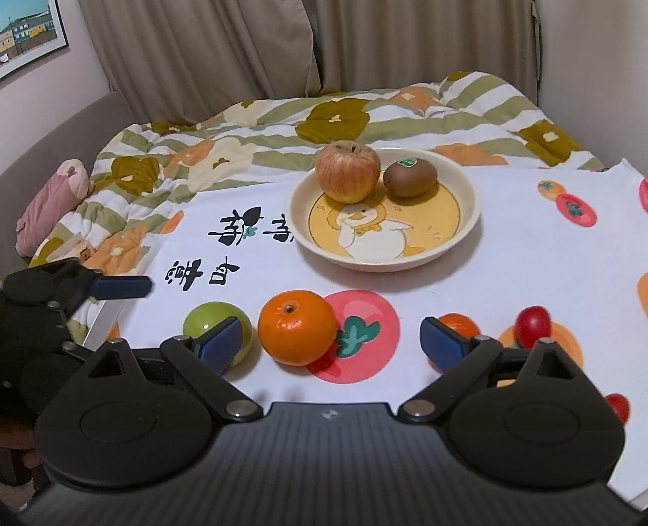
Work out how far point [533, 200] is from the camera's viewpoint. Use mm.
296
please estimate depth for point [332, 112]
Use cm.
96.0
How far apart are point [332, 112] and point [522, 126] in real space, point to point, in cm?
64.5
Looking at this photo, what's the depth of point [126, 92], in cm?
122.0
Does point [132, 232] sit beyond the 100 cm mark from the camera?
no
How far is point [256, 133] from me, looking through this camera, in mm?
1001
